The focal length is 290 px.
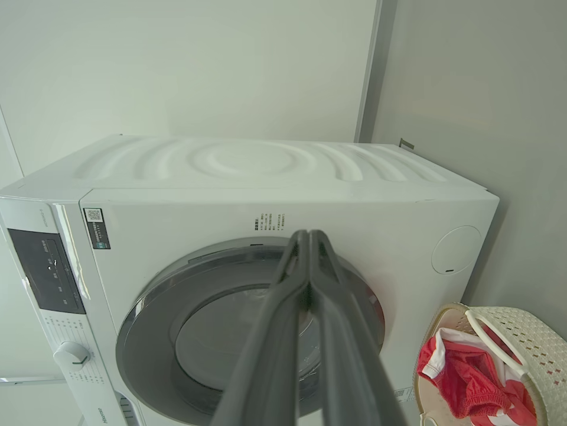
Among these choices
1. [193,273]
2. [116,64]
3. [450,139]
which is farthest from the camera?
[116,64]

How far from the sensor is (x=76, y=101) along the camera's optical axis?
30.33 inches

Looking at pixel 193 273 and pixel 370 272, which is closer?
pixel 193 273

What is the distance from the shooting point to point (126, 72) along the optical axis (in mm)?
758

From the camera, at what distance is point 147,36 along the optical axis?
73.4 centimetres

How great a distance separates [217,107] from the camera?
2.766 feet

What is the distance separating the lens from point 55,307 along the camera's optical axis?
1.219 feet

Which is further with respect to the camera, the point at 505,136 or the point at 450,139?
the point at 450,139

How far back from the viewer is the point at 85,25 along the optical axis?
0.709 meters

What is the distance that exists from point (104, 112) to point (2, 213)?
1.881 feet

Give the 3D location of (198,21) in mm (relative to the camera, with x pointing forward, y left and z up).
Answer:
(756, 223, 500)

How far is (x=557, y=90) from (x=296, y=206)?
0.362 metres

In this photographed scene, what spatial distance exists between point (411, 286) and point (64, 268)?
1.550 ft

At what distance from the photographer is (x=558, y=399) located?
0.280m

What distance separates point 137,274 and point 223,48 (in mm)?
672

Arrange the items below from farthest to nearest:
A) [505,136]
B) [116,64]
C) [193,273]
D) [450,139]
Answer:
[116,64] > [450,139] > [505,136] > [193,273]

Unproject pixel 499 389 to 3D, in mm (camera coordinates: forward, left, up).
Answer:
(379, -300, -245)

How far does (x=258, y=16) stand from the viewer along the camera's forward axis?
2.524 feet

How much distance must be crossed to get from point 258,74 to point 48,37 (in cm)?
51.9

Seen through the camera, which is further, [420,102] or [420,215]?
[420,102]

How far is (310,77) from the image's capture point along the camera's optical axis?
846 millimetres

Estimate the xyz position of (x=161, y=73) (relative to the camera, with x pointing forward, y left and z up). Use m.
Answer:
(0.771, 0.320, 0.367)

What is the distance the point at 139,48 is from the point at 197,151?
456 mm
